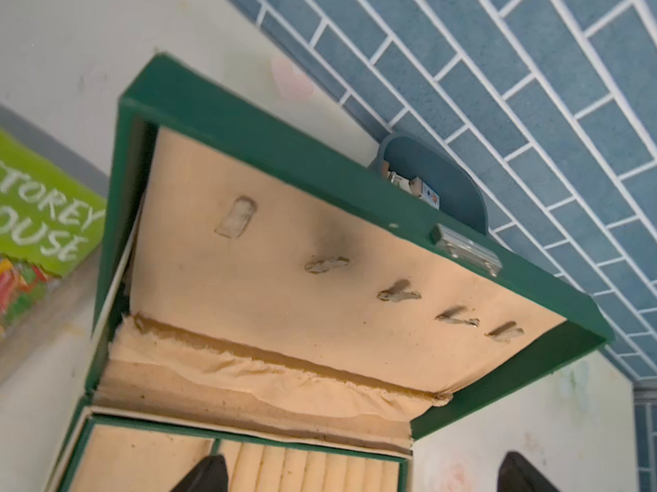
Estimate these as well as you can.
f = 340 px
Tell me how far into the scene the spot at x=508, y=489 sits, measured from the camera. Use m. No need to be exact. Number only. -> 0.08
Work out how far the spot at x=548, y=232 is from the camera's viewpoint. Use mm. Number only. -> 466
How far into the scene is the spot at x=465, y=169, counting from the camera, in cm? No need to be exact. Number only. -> 44
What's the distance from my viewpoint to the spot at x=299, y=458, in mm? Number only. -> 226
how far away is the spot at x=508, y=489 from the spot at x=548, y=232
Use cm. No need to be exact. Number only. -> 48
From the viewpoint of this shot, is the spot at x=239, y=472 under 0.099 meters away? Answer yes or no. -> No.
